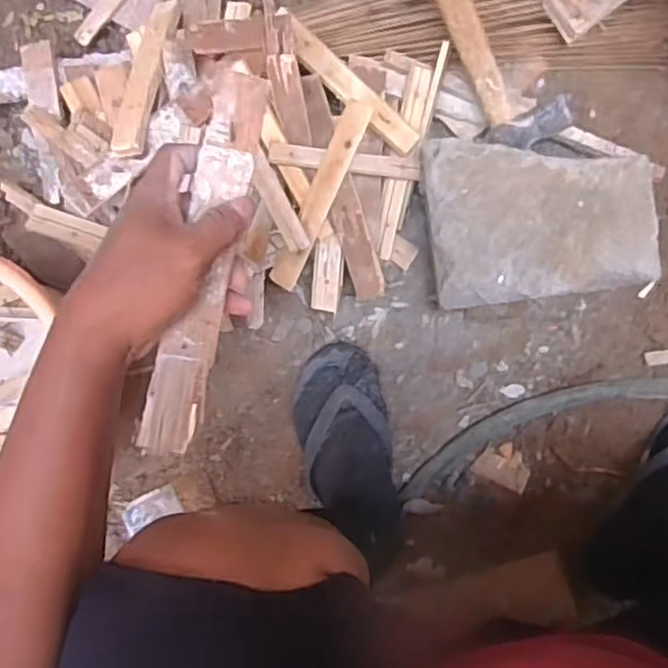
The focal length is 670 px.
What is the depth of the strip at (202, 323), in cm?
41.5
